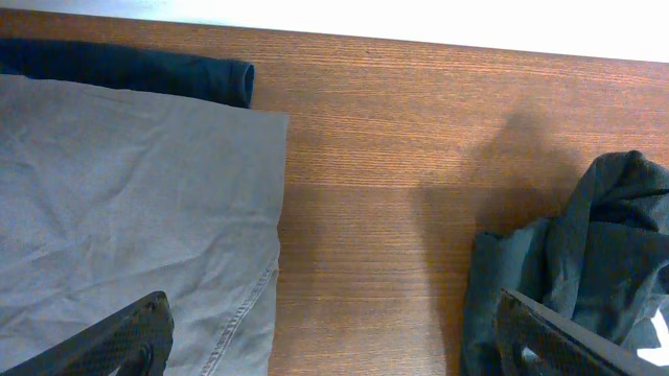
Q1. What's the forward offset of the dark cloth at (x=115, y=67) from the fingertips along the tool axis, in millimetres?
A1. 222 millimeters.

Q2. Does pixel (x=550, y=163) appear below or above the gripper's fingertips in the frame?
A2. Above.

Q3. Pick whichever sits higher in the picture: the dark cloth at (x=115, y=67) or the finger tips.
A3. The dark cloth at (x=115, y=67).

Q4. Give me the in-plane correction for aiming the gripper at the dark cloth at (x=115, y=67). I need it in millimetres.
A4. Left 182 millimeters and up 40 millimeters.

